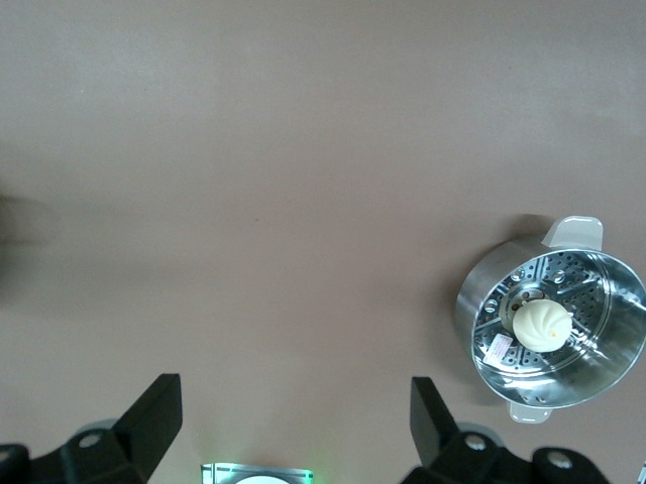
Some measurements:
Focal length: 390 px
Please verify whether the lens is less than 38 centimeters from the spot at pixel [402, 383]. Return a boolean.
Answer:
False
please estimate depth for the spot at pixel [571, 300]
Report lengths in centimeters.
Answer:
58.1 centimeters
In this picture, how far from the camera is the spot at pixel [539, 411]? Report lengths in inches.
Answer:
22.0 inches
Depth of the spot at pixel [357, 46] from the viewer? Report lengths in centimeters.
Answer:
49.1 centimeters
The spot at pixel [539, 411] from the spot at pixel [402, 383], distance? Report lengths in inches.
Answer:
7.8 inches
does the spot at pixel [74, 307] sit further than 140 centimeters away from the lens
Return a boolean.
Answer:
False
